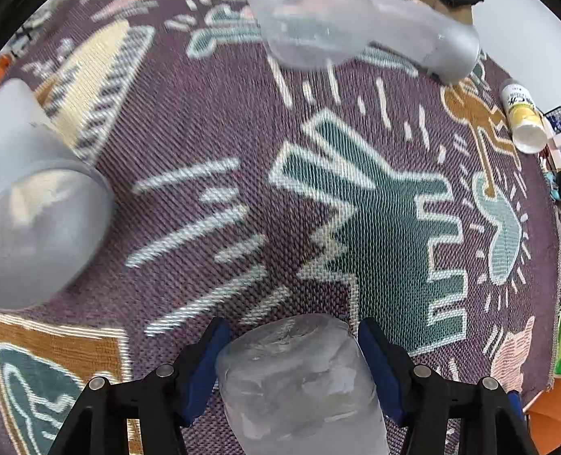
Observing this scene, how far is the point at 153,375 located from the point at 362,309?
4.61 inches

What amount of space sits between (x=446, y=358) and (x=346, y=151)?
0.173 meters

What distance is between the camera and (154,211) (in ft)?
0.418

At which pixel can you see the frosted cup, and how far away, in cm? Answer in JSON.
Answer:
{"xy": [301, 404], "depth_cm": 7.1}

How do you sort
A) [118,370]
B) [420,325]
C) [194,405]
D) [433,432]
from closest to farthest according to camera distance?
[433,432] → [194,405] → [118,370] → [420,325]

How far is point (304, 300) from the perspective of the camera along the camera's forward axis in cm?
13.2

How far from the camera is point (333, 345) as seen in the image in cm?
8.3

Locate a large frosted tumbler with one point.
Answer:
(34, 201)

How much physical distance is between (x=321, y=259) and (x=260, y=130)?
3.43 inches

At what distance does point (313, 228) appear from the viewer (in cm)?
14.1

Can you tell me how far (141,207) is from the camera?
4.97 inches

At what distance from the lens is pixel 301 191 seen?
0.145 metres

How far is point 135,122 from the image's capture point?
0.136m

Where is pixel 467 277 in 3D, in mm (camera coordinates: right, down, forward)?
(152, 37, 158)

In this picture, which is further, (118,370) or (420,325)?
(420,325)

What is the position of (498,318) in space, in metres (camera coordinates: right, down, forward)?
(0.209, 0.080, 0.158)

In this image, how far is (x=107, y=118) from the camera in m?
0.133

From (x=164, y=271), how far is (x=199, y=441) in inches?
4.17

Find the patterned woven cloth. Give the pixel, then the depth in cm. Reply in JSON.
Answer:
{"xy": [330, 201], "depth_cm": 14.7}

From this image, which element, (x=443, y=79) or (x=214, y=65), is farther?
(x=443, y=79)
